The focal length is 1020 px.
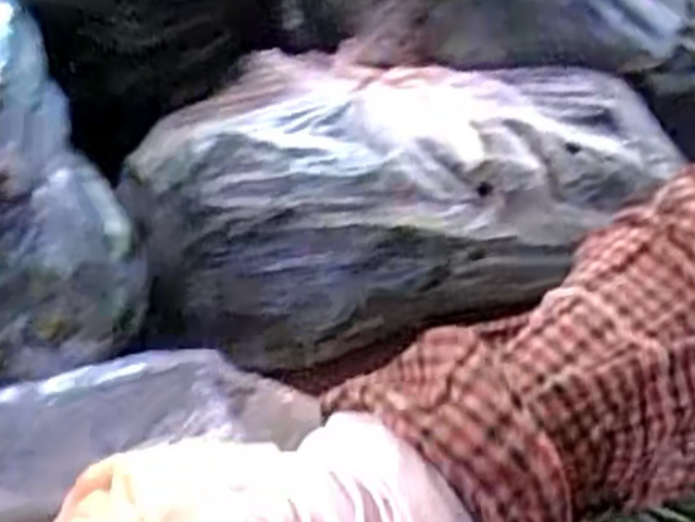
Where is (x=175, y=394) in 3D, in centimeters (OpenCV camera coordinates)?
(-13.2, 10.3, 79.0)

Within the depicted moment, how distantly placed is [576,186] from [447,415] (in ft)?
2.088

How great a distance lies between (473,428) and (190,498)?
3.28 inches

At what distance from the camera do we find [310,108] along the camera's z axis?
0.951 meters

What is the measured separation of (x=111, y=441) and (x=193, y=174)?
0.812ft

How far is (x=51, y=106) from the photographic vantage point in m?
0.857

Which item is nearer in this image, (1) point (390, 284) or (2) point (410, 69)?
(1) point (390, 284)

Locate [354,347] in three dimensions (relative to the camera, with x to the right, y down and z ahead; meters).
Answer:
(0.007, 0.078, 0.912)

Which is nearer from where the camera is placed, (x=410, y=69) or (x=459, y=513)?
(x=459, y=513)

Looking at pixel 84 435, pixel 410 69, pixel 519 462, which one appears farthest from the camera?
pixel 410 69

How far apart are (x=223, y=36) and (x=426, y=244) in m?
0.411

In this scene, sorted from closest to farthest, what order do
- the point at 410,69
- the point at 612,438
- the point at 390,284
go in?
1. the point at 612,438
2. the point at 390,284
3. the point at 410,69

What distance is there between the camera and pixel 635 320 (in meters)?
0.327

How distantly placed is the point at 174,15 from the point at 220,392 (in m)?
0.468

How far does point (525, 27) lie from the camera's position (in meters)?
0.996

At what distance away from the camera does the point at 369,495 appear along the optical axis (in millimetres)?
294

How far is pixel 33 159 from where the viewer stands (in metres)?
0.827

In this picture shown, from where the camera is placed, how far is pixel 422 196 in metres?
0.853

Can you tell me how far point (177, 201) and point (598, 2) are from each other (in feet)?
1.513

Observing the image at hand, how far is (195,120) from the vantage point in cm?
97.5

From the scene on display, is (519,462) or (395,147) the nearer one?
(519,462)

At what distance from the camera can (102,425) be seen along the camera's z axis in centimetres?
76.4

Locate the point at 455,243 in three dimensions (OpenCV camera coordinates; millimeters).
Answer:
(90, -14, 854)
